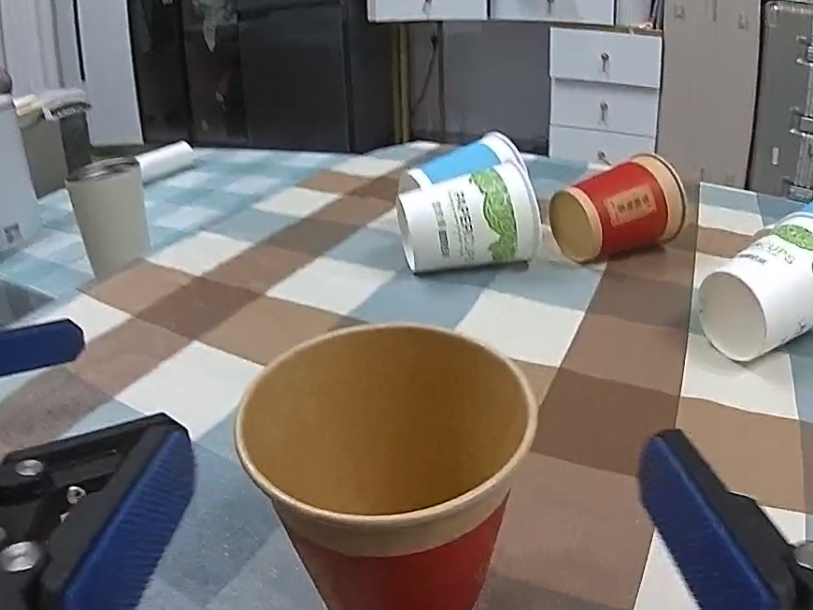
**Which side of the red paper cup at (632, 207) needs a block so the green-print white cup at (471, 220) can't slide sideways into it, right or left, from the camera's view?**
Left

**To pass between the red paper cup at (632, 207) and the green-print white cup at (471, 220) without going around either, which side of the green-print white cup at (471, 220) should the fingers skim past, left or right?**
Right

